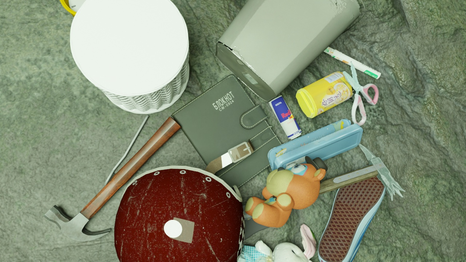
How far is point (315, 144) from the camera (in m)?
0.681
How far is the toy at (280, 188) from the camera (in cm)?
62.9
